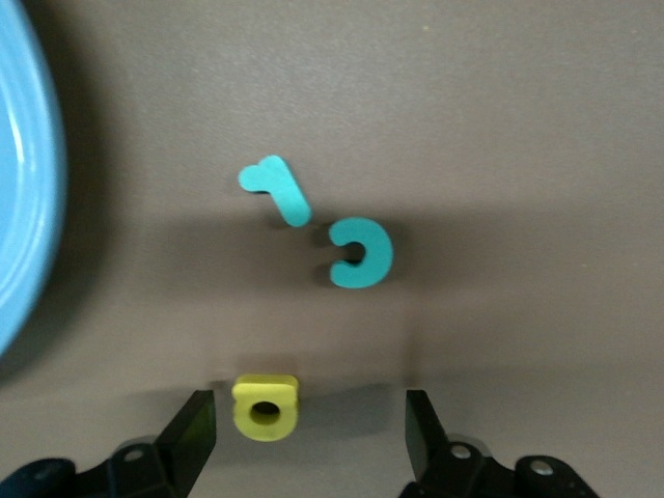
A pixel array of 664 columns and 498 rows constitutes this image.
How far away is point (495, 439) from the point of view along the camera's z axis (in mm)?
160

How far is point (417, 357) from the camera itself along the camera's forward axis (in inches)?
5.98

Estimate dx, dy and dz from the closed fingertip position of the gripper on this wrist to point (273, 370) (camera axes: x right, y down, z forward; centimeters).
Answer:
(-1.3, -1.8, -1.2)

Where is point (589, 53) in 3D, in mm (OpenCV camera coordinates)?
(83, -65, 130)

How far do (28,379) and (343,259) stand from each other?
0.13 metres

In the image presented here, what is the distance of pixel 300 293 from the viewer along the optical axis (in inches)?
5.75

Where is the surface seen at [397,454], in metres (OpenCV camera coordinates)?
(0.025, 0.081, 0.161)

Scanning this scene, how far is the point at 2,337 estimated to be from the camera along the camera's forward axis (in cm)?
12.1

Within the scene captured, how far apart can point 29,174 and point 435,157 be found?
0.12 metres

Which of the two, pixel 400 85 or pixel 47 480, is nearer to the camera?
pixel 47 480

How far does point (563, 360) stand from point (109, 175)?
0.18 m

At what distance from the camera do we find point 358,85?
0.13m

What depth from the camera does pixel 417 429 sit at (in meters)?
0.13

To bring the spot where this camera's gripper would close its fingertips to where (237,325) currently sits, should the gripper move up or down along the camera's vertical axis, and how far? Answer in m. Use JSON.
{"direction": "up", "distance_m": 0.036}

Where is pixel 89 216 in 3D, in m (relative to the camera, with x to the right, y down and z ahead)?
(-0.085, -0.013, 0.138)

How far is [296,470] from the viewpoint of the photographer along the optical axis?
162mm

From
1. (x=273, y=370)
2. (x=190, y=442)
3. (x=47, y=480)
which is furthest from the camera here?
(x=273, y=370)

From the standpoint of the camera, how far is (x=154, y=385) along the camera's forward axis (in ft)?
0.50

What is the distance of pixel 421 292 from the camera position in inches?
5.76

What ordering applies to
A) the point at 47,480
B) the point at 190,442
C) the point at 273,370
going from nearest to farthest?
the point at 47,480 → the point at 190,442 → the point at 273,370

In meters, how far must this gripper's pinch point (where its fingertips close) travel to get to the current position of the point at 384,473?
0.04

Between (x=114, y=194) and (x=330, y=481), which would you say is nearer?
(x=114, y=194)

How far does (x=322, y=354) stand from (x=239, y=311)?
0.114ft

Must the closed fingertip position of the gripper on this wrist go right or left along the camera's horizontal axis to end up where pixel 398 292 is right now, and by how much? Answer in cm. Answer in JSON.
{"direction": "right", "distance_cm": 3.3}

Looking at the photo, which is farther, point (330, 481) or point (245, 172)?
point (330, 481)

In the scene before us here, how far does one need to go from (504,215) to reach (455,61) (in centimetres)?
5.4
